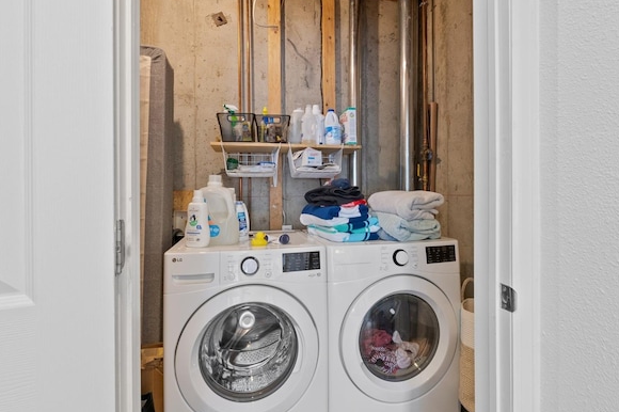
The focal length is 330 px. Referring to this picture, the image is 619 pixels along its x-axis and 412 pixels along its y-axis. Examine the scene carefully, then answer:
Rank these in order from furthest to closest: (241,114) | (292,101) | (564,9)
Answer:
1. (292,101)
2. (241,114)
3. (564,9)

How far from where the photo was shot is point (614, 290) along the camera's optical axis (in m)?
0.44

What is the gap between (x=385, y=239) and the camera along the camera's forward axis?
1584 millimetres

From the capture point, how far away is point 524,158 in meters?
0.53

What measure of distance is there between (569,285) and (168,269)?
4.03ft

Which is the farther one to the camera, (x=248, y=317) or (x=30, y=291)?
(x=248, y=317)

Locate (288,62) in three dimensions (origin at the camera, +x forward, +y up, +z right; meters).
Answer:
(2.08, 0.92, -0.13)

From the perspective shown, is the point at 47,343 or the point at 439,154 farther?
the point at 439,154

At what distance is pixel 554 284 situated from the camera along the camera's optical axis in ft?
1.68

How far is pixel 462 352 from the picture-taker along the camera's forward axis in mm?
1419

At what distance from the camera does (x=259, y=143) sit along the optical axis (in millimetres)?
1769

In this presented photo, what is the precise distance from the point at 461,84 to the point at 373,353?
1533mm

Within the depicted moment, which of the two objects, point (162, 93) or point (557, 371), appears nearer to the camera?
point (557, 371)

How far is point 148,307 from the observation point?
1.53 m

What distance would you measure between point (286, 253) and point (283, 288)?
0.47ft

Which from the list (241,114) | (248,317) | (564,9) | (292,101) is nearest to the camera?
(564,9)

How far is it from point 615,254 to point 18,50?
88 centimetres

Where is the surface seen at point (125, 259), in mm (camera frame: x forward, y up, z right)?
(570, -91, -313)

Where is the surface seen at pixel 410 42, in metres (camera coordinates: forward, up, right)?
(2.04, 1.04, 0.64)

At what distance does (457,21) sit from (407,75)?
390 millimetres

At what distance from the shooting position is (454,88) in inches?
75.6

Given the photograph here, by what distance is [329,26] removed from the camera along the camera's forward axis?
6.90 ft

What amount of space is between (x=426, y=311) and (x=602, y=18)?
133cm
